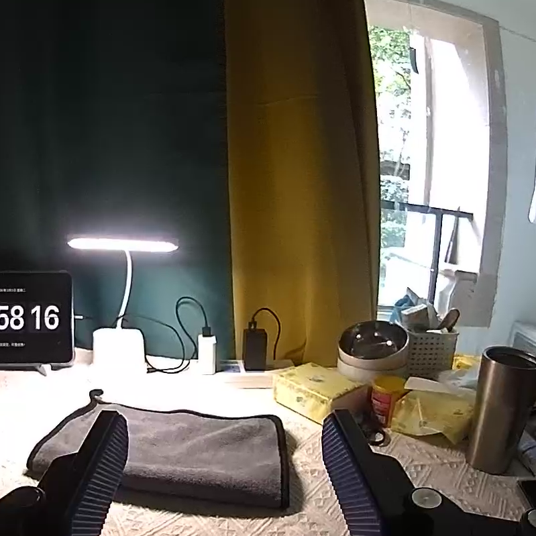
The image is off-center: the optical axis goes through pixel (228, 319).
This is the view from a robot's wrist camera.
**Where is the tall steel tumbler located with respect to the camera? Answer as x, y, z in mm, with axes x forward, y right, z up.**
(388, 328, -80)

